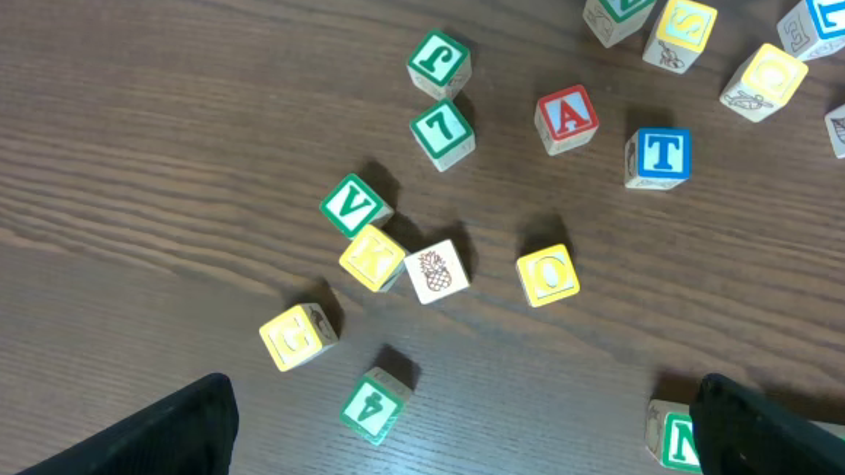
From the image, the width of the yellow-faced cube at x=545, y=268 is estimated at 1.2 in.
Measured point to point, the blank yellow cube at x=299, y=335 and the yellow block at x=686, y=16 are 11.9 in apart.
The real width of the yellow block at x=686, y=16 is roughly 1.2 in.
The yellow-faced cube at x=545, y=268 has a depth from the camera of 10.8 in.
